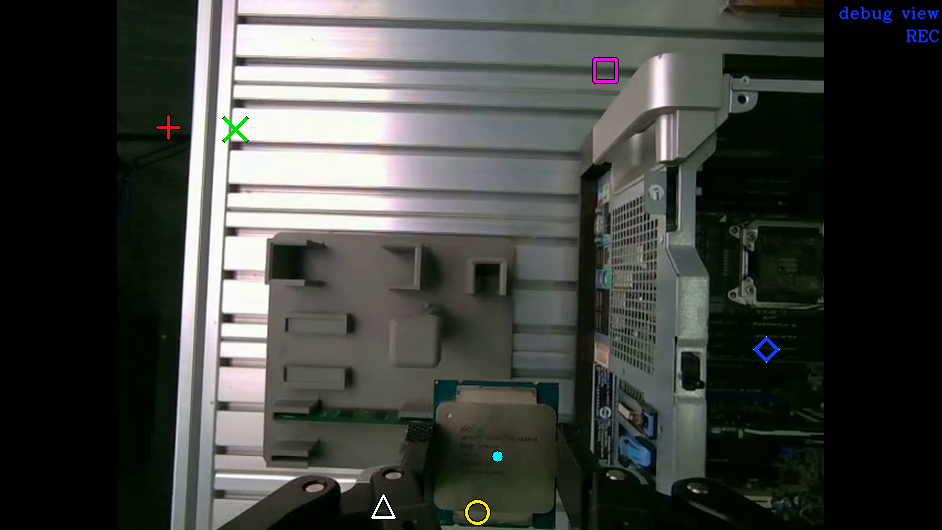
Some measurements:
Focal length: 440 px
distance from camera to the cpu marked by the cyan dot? Somewhere near 15.1 centimeters.
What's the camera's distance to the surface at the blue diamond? It's roughly 37.1 centimeters from the lens.
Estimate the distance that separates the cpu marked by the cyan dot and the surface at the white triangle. Best guess: 6.4 centimeters.
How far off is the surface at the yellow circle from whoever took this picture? Close to 15.2 centimeters.
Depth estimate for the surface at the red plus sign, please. It's 126.2 centimeters away.
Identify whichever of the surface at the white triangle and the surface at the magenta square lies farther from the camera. I'd go with the surface at the magenta square.
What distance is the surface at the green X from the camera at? Approximately 40.5 centimeters.
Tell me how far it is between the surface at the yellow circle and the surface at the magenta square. Best guess: 38.9 centimeters.
